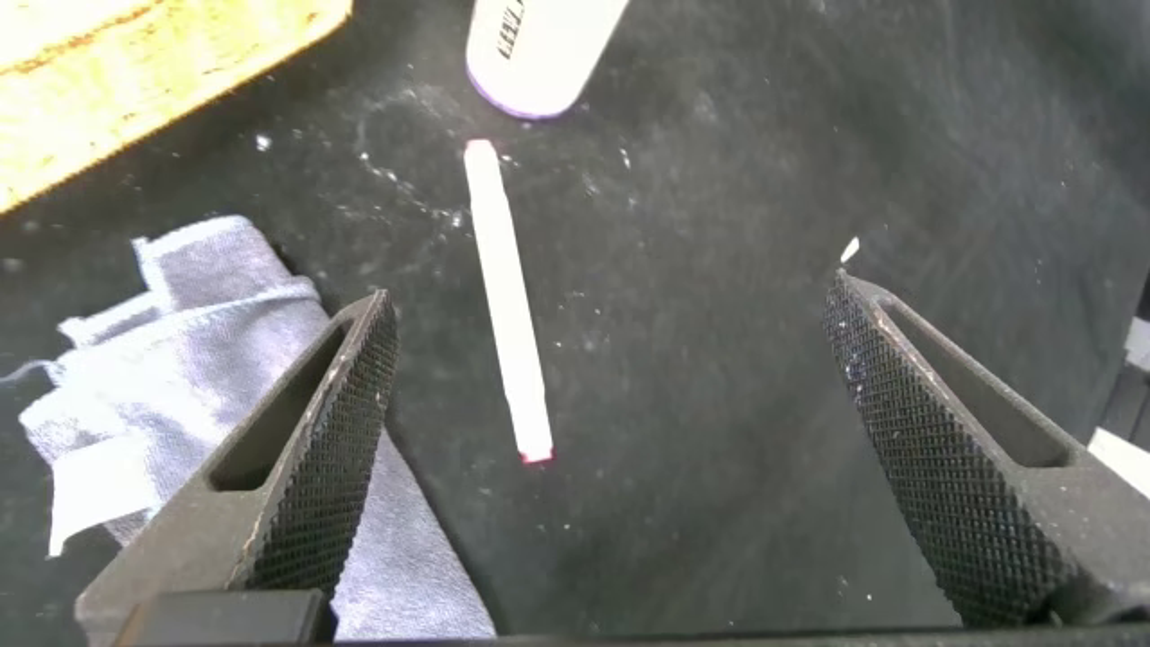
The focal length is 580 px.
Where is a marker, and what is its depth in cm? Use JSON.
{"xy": [507, 306], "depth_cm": 26.4}
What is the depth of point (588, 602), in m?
0.245
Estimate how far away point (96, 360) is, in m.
0.189
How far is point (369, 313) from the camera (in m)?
0.102
